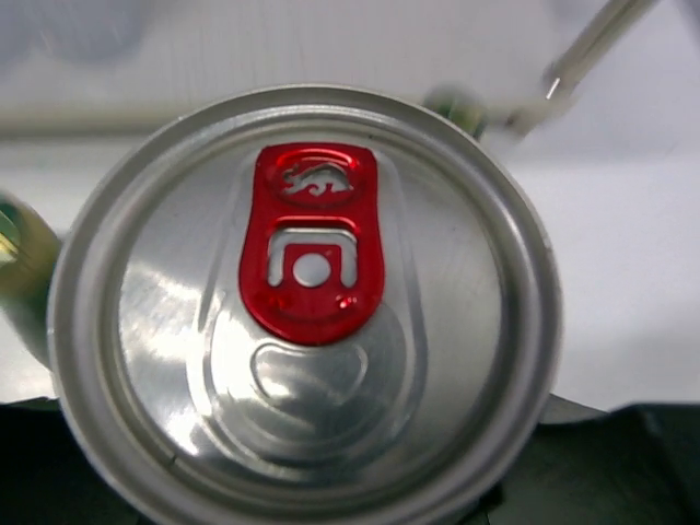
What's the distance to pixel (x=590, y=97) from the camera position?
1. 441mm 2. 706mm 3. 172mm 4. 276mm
1.
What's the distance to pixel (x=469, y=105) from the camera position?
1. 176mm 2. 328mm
2.
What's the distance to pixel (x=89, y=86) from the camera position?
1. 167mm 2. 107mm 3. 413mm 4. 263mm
4.
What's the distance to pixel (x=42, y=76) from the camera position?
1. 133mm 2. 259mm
2.
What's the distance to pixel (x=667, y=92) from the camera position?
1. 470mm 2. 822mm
1.
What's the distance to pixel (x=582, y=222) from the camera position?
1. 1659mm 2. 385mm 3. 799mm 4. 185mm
2.
